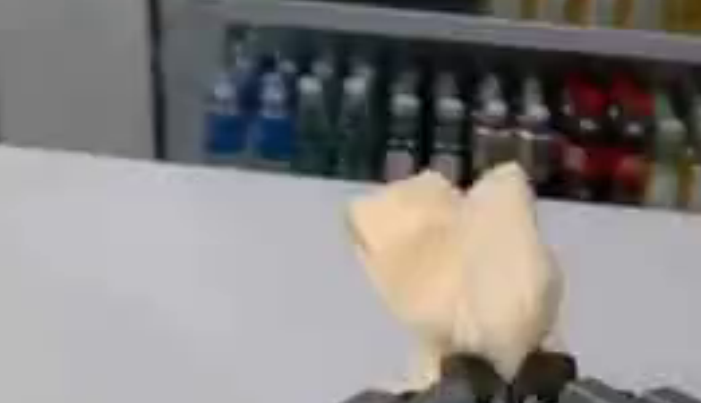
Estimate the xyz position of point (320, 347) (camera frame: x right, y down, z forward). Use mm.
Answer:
(-14, 78, 484)

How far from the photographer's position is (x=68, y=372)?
0.462 m

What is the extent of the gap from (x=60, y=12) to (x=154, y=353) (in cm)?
174.1

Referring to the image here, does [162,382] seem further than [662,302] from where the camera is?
No

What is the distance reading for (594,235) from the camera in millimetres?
604

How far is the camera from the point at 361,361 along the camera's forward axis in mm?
475

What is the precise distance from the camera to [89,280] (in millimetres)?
536

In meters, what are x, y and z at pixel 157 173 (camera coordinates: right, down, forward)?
(-0.137, -0.021, 0.662)

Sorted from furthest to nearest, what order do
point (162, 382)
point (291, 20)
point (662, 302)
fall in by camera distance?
point (291, 20), point (662, 302), point (162, 382)

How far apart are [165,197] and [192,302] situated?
0.431ft

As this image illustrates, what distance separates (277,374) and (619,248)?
256 mm

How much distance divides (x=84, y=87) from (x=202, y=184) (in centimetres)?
158.1

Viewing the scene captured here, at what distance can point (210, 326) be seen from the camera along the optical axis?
499 mm

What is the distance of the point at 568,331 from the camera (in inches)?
19.68

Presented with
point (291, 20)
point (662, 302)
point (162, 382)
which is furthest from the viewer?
point (291, 20)

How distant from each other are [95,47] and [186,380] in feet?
5.730

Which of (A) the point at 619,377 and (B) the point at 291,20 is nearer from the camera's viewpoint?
(A) the point at 619,377

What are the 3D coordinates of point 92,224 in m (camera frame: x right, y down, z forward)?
(-0.163, 0.014, 0.593)

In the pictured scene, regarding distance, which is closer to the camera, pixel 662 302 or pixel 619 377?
pixel 619 377

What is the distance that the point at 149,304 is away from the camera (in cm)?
51.5

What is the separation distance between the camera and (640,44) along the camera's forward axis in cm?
130.6

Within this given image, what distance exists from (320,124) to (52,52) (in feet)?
3.098

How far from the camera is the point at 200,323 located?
19.71 inches
